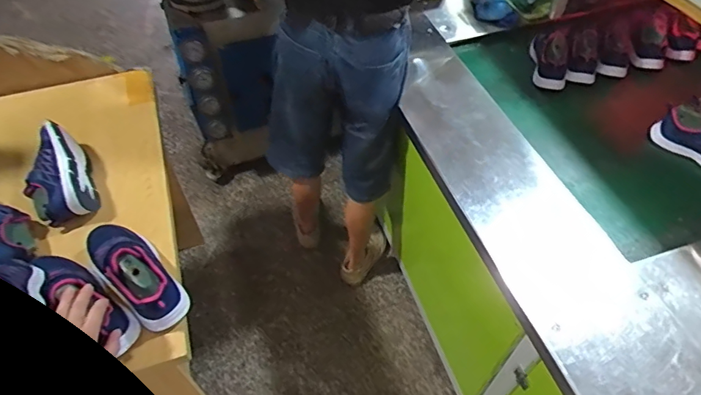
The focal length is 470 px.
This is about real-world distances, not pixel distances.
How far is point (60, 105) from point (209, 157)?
0.823 meters

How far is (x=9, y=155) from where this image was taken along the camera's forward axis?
1.004m

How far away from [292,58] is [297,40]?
56 mm

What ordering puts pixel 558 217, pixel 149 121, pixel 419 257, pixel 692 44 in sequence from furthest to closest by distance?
pixel 419 257 > pixel 692 44 > pixel 149 121 > pixel 558 217

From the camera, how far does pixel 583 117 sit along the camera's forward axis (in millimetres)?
1219

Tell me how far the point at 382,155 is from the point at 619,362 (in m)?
0.719

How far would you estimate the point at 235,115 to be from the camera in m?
1.597

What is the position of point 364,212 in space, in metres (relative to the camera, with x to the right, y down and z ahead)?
(0.042, 0.046, 1.443)

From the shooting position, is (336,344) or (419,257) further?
(419,257)

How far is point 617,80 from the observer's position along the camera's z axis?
1.309m

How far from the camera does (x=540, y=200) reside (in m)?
0.980

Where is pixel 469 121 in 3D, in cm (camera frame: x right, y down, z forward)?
(29.6, -18.9, 116.4)

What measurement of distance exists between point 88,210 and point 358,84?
628 mm

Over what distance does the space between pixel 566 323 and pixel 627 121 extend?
646mm

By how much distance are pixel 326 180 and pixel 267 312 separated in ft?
1.934

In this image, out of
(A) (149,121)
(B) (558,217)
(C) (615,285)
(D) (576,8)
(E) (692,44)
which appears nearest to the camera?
(C) (615,285)

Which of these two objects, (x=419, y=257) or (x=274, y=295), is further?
(x=419, y=257)

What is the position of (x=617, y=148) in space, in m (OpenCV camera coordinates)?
(0.652, -0.119, 1.144)

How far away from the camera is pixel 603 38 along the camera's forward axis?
3.975ft

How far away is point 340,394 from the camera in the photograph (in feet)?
4.608

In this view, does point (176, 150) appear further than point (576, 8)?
Yes

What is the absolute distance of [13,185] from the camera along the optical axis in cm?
99.7

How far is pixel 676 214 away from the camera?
0.992 m
